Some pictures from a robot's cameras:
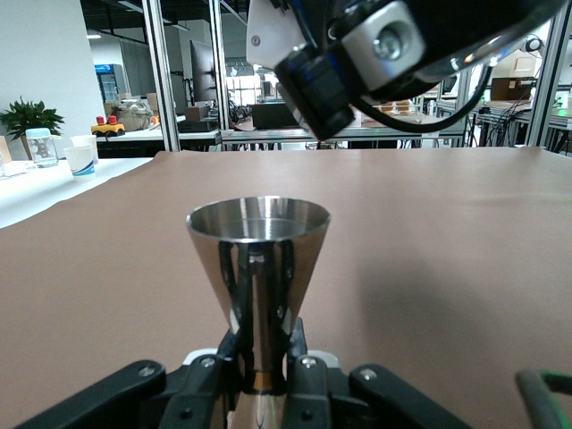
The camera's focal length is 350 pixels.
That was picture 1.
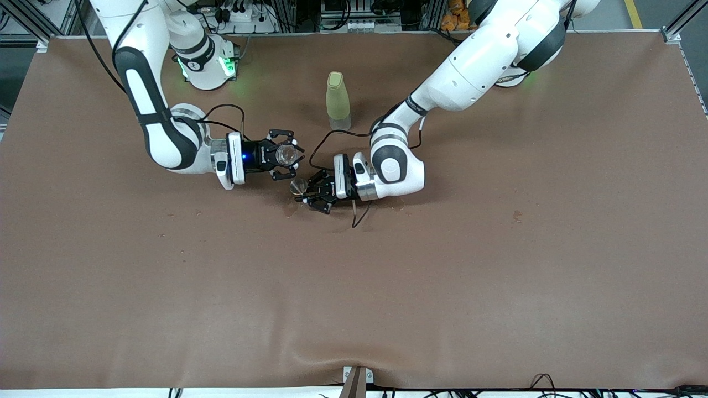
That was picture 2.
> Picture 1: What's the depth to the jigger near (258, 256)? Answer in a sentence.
The range from the camera to the jigger near (258, 256) is 102 millimetres.
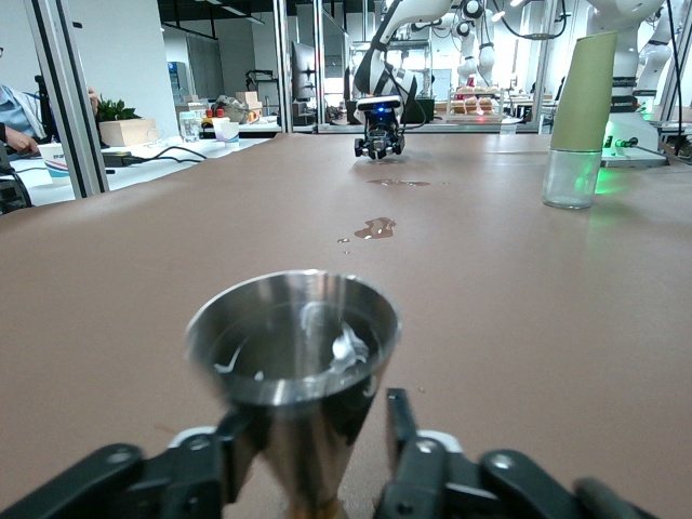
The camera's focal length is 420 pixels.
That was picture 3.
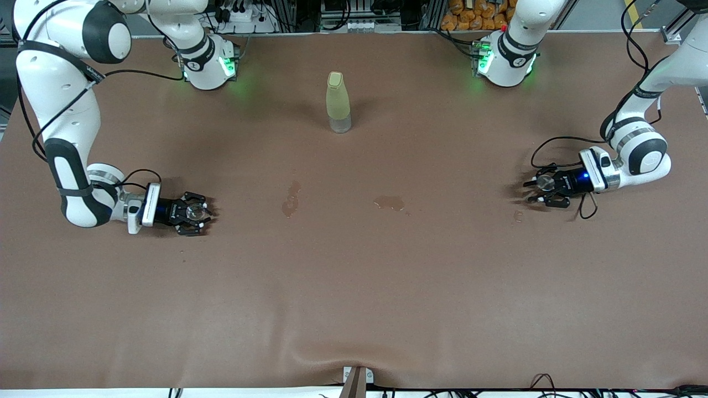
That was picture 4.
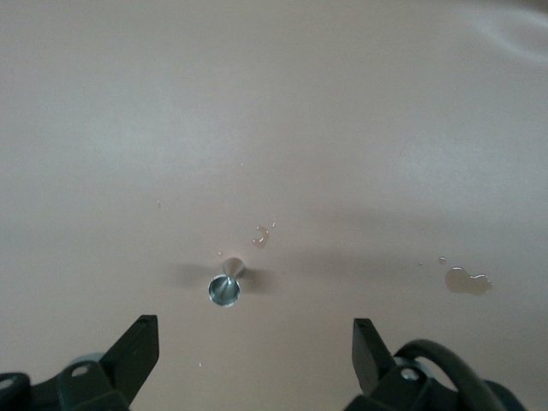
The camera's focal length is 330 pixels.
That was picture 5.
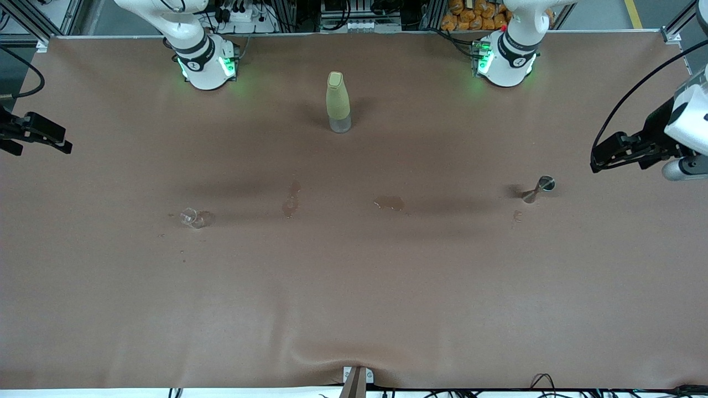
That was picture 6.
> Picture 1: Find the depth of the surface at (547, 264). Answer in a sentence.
Seen from the camera, the surface at (547, 264) lies at a depth of 401 millimetres.
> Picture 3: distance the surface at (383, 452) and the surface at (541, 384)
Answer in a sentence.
The actual distance between the surface at (383, 452) and the surface at (541, 384) is close to 112 millimetres.
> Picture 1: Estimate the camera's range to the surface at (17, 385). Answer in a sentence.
The surface at (17, 385) has a depth from the camera of 261 millimetres.
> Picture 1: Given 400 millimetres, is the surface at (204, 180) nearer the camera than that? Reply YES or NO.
NO
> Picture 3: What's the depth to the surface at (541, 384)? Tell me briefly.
The surface at (541, 384) is at a depth of 254 millimetres.
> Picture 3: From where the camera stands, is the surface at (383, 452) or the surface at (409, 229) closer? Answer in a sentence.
Of the surface at (383, 452) and the surface at (409, 229), the one in front from the camera's view is the surface at (383, 452).
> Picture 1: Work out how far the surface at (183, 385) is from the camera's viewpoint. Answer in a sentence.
Looking through the camera, the surface at (183, 385) is about 103 millimetres away.
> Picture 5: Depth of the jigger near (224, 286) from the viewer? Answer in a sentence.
From where the picture was taken, the jigger near (224, 286) is about 509 millimetres away.
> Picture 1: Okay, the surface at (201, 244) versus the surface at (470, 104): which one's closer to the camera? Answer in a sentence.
Of the surface at (470, 104) and the surface at (201, 244), the one nearer the lens is the surface at (201, 244).
